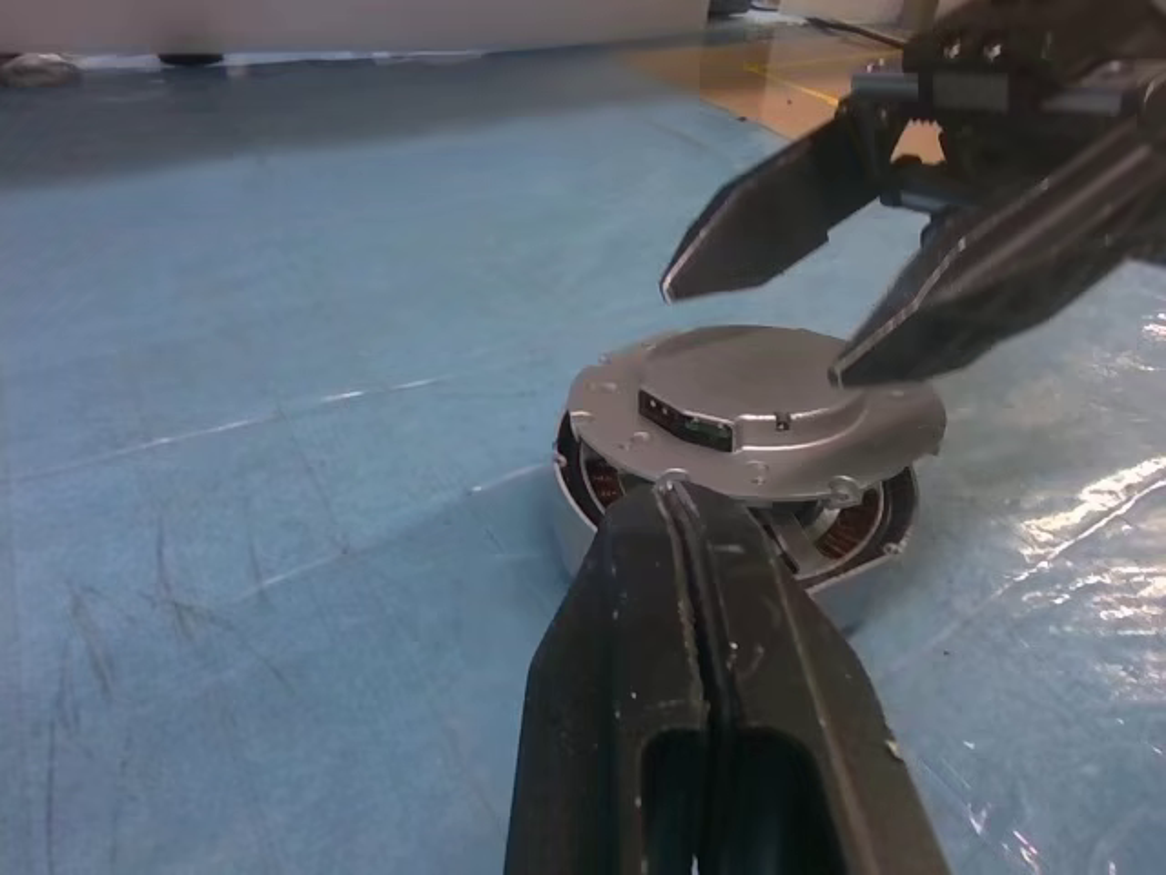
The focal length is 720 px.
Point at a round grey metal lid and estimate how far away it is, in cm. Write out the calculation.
Pixel: (731, 409)
Opposite edges: (568, 406), (943, 421)
Apparent span = √((943 - 568)² + (421 - 406)²) = 375 px
True span ≈ 9.2 cm
Depth = focal length × true span / apparent span = 720 × 9.2 / 375 = 17.7 cm
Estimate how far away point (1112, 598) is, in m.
0.203
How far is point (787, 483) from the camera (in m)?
0.156
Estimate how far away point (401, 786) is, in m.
0.151
